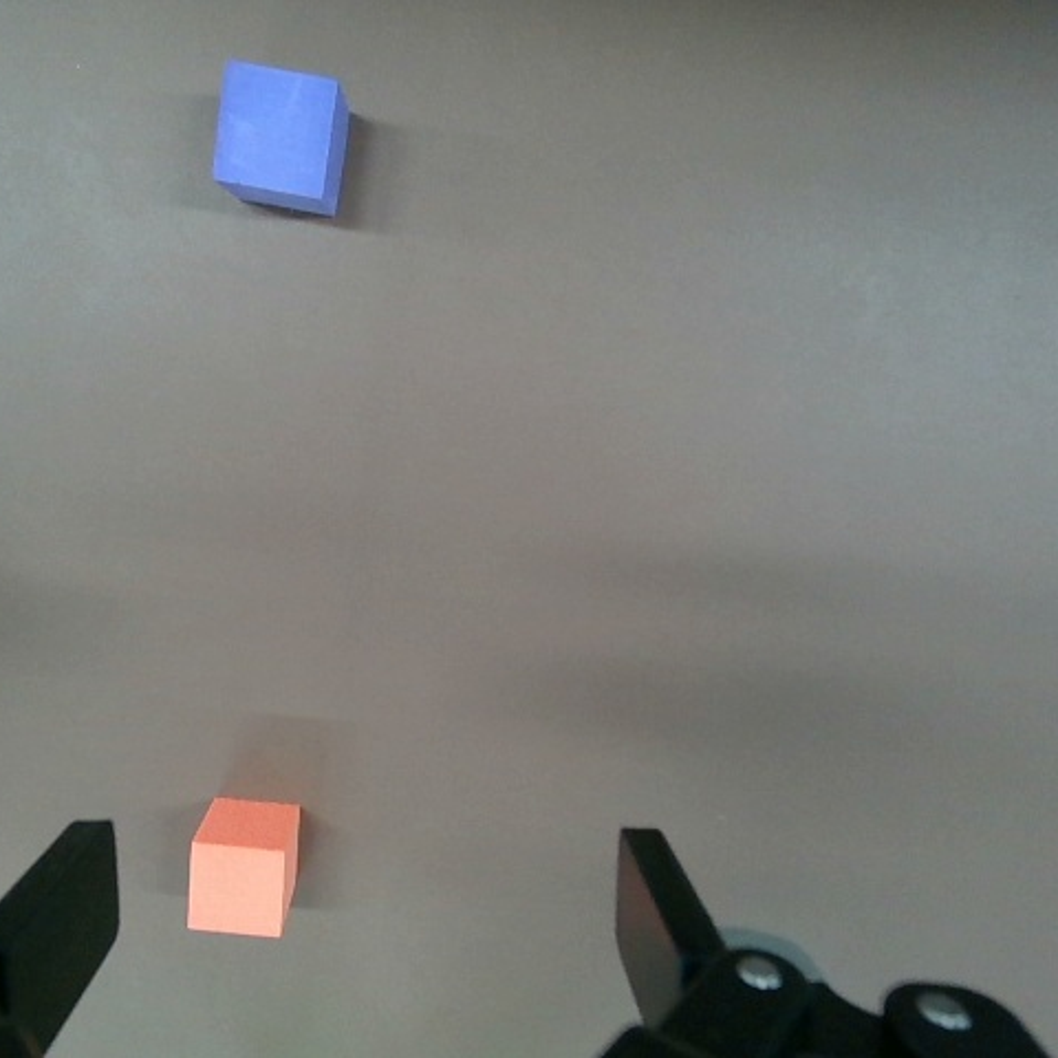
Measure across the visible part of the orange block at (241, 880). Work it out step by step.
Real size ≈ 8.4 cm
Opposite edges: (237, 935), (249, 801)
Size in pixels = sqrt((249 - 237)^2 + (935 - 801)^2) = 135 px
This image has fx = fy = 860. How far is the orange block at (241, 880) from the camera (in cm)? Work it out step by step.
Depth = focal length * real size / size in pixels = 860 * 8.4 / 135 = 53.5 cm
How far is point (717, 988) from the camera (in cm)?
10.2
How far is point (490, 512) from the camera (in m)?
0.55
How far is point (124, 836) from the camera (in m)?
0.60
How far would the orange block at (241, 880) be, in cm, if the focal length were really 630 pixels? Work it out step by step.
Depth = focal length * real size / size in pixels = 630 * 8.4 / 135 = 39.2 cm
